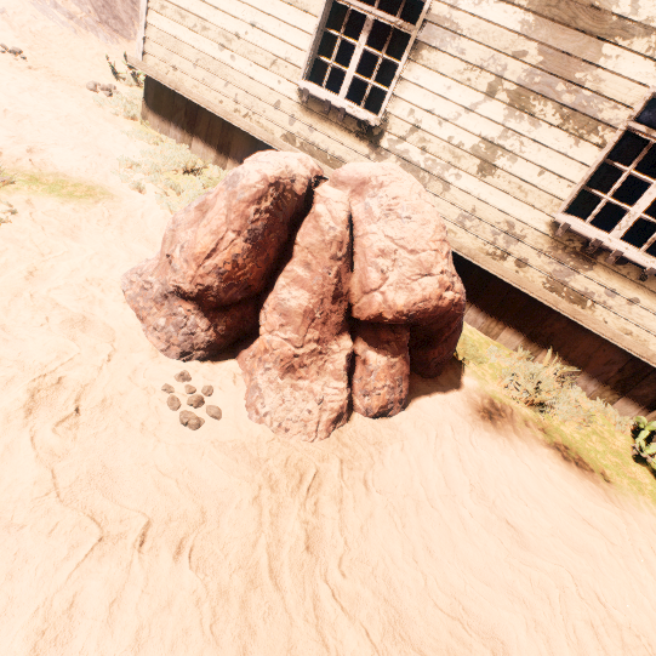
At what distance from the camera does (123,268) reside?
3878 mm

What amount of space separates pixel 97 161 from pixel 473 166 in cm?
524

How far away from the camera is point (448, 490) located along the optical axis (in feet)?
10.8

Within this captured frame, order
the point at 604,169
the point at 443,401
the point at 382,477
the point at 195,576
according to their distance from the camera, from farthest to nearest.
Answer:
the point at 604,169 → the point at 443,401 → the point at 382,477 → the point at 195,576

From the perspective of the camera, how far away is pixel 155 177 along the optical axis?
18.1 feet

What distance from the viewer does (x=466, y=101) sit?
4.74 meters

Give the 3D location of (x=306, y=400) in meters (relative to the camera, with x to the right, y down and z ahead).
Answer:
(-0.18, 0.59, 3.21)

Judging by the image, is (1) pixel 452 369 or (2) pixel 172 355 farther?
(1) pixel 452 369

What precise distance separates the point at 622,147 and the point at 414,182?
2.59 metres

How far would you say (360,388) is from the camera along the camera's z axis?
11.7 feet

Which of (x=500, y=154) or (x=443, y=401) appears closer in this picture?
(x=443, y=401)

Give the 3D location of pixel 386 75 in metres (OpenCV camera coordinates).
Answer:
(0.79, -3.45, 5.18)

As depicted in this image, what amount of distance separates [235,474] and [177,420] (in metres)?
0.59

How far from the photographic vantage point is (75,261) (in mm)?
3642

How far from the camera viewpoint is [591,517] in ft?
12.2

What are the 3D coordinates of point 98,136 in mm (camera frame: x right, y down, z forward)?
(-3725, -3117, 6169)

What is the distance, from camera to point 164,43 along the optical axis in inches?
251

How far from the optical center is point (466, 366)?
16.2 ft

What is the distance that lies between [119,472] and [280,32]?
19.8 ft

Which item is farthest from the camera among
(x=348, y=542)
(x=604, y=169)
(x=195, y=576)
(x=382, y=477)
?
(x=604, y=169)

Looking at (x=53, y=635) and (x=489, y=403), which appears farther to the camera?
(x=489, y=403)

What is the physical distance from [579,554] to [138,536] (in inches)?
133

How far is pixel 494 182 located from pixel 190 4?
17.9 ft
